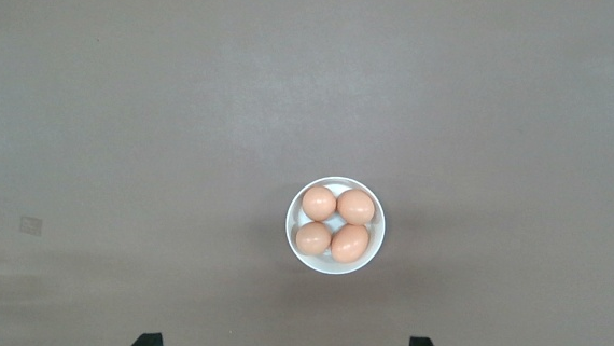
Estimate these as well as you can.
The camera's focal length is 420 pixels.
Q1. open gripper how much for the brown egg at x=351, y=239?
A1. Around 1.7 inches across.

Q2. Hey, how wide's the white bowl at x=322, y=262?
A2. Around 4.8 inches, I'd say.

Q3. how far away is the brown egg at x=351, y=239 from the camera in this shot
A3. Its depth is about 19.9 inches.

